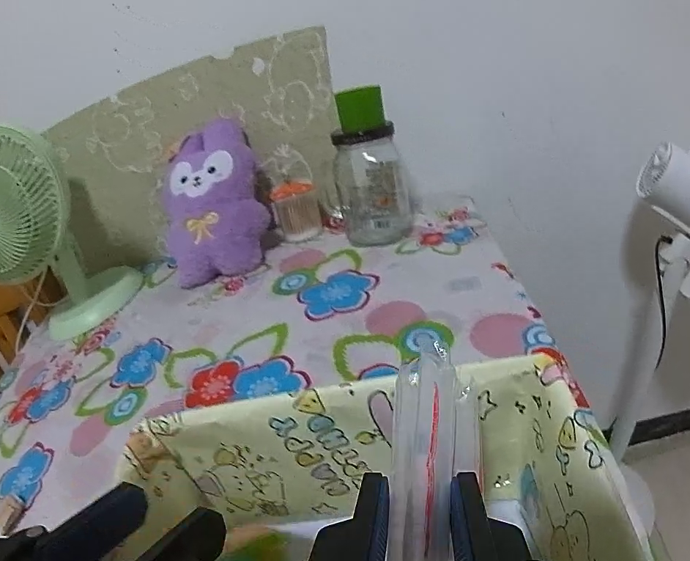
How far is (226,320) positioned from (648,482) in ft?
3.401

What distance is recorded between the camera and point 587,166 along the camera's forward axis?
617 mm

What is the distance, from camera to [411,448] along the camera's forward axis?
129mm

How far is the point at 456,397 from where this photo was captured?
14.1 centimetres

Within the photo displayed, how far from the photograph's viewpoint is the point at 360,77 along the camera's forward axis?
1.906 ft

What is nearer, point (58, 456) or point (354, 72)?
point (58, 456)

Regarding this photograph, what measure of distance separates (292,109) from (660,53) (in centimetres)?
56.1

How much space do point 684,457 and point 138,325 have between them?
4.072ft

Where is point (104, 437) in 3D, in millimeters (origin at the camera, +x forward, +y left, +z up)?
(348, 222, -126)

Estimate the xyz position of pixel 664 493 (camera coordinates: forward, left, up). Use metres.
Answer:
(0.796, -0.767, -0.485)

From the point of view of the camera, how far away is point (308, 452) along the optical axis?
19.2 centimetres

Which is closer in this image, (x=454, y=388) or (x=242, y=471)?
(x=454, y=388)

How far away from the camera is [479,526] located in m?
0.082

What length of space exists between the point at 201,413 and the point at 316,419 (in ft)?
0.173

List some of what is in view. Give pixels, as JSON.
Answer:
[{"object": "clear plastic pouch", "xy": [429, 427]}]

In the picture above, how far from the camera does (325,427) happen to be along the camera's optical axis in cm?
18.8

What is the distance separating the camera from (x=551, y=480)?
0.489ft

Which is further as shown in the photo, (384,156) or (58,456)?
(384,156)
